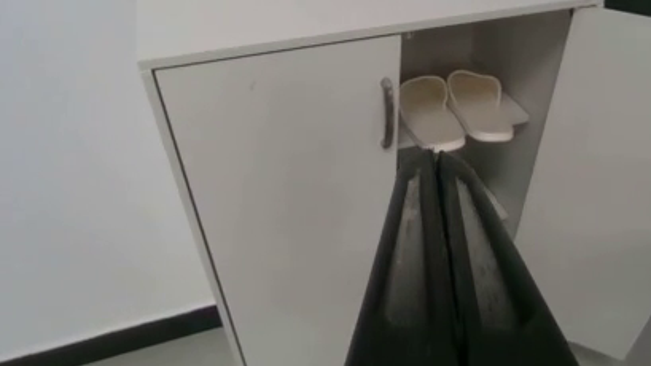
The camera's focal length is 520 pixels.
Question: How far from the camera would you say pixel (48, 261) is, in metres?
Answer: 1.085 m

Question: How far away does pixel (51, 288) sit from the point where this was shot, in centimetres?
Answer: 113.2 cm

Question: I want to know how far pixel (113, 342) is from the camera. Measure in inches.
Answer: 49.7 in

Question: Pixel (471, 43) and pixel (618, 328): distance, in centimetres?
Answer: 64.0 cm

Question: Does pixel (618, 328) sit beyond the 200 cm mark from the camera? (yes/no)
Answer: No

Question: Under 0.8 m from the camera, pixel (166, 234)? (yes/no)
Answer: No

